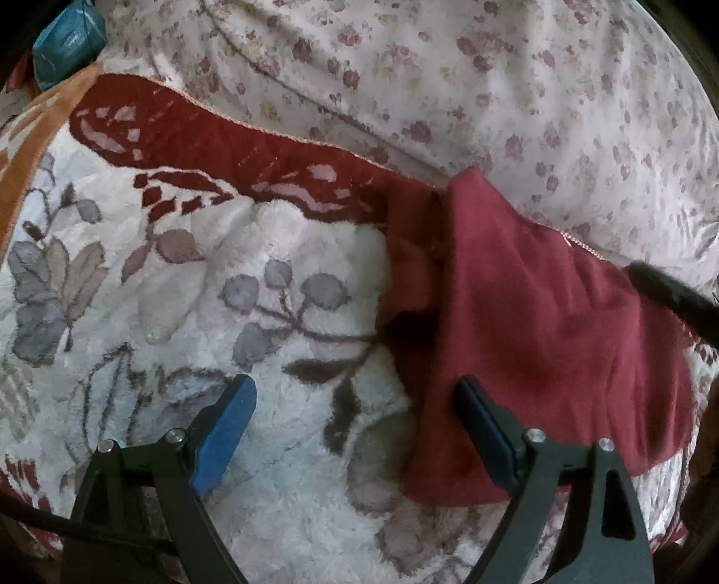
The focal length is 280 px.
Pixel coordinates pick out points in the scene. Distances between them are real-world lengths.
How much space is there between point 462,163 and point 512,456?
0.295m

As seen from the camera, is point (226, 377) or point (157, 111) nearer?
point (226, 377)

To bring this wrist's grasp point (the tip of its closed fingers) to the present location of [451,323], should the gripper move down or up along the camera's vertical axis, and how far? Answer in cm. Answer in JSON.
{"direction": "up", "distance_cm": 2.5}

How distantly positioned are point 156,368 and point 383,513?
0.137 metres

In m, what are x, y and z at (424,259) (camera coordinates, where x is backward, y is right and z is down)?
(-0.142, 0.036, -0.022)

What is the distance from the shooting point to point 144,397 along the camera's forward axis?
0.107 m

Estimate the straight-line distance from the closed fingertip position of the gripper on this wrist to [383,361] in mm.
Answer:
19

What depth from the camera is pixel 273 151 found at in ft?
0.833

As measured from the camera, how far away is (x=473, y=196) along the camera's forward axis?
16.1 cm

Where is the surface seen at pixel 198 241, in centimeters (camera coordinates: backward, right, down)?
(-17.6, -11.5, -4.4)

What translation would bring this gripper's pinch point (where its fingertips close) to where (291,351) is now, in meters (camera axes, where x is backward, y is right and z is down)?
(-0.008, -0.033, -0.009)

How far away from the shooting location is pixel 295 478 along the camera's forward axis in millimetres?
104

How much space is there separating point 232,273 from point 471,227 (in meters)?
0.140

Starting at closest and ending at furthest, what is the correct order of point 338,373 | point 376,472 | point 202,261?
point 376,472 → point 338,373 → point 202,261

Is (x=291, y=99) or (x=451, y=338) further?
(x=291, y=99)

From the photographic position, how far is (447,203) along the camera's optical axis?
151mm

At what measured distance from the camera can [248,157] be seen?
243 mm

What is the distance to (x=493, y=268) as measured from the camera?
14.0 centimetres

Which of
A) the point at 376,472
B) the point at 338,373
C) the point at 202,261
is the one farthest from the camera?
the point at 202,261

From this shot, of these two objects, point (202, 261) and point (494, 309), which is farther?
point (202, 261)

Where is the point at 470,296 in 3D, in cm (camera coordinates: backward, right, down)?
(-13.0, 5.7, -0.3)

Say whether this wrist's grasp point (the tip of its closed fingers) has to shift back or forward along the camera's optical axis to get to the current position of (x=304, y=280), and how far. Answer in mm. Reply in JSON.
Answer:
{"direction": "forward", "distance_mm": 33}

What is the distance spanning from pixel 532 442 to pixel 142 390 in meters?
0.173

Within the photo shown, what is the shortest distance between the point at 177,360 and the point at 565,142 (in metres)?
0.425

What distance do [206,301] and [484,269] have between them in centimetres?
15.2

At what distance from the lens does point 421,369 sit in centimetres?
13.8

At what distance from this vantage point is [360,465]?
112 mm
